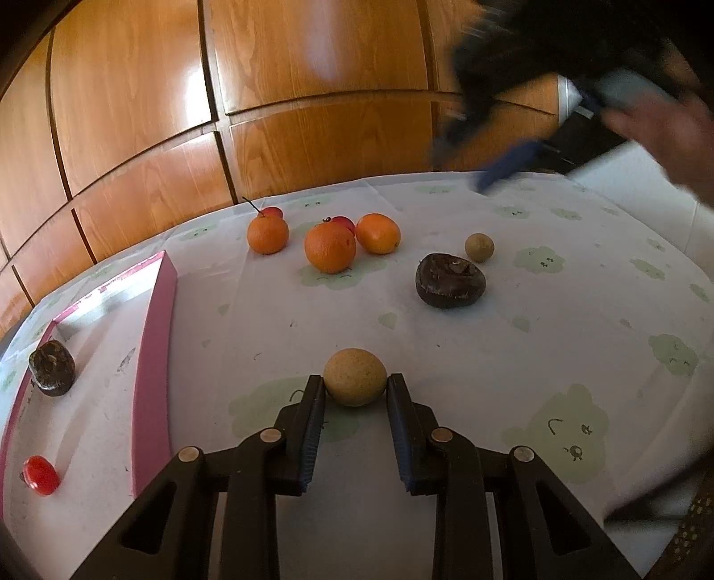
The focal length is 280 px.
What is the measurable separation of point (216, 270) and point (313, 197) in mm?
197

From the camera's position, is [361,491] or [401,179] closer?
[361,491]

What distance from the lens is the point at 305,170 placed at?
0.427 metres

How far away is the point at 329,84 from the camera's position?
1.105 feet

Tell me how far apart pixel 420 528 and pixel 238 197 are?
0.509 meters

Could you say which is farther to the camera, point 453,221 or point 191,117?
point 191,117

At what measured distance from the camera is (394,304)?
173 mm

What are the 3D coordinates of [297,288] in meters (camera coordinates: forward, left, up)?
(0.198, 0.042, 0.016)

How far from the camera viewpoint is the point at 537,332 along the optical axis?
0.139 meters

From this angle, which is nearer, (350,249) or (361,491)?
(361,491)

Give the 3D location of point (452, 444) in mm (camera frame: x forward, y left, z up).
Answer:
(69, -28, -39)

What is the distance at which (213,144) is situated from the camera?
35.6 cm

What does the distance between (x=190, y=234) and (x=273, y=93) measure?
0.872ft

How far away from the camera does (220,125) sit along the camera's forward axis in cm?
34.1

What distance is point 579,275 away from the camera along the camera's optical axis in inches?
7.04

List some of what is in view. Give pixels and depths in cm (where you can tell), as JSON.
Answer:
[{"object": "red tomato", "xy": [40, 475]}, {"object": "round tan longan", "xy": [355, 375], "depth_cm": 10.6}, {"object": "cloud-print tabletop", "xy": [491, 356], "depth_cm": 13.1}, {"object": "dark wrinkled fruit", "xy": [51, 367]}]

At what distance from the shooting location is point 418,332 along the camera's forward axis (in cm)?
15.2

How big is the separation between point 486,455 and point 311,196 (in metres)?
0.386
